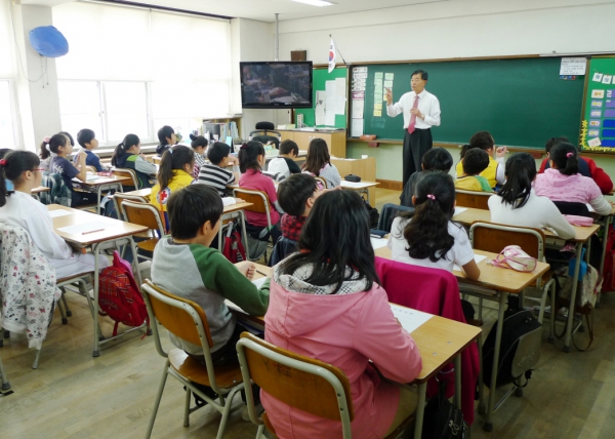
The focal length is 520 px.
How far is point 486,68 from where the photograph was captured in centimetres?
705

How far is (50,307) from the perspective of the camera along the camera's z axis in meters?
2.88

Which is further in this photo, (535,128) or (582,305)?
(535,128)

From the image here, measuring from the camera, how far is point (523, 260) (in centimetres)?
234

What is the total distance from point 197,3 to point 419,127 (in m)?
3.82

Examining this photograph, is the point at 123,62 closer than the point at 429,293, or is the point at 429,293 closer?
the point at 429,293

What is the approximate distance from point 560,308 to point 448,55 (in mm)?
4998

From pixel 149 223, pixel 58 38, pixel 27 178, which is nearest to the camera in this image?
pixel 27 178

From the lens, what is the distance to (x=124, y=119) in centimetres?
792

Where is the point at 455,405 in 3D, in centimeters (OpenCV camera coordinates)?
(54, 67, 189)

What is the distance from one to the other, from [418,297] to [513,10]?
236 inches

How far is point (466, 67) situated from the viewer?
7219 mm

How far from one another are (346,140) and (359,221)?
24.5ft

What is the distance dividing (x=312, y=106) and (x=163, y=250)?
684 centimetres

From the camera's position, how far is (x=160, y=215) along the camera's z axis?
3641 millimetres

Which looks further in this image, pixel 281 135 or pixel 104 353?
pixel 281 135

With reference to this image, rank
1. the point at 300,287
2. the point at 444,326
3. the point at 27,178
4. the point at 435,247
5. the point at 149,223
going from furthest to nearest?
the point at 149,223 > the point at 27,178 > the point at 435,247 > the point at 444,326 > the point at 300,287

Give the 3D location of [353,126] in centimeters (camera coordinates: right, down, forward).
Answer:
(76, -155, 876)

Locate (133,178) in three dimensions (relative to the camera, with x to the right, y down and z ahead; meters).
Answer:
(-1.84, -0.43, 5.52)

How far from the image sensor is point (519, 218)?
304 centimetres

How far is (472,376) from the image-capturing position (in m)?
2.01

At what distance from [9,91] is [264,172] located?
12.4 ft

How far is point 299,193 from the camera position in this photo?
284 cm
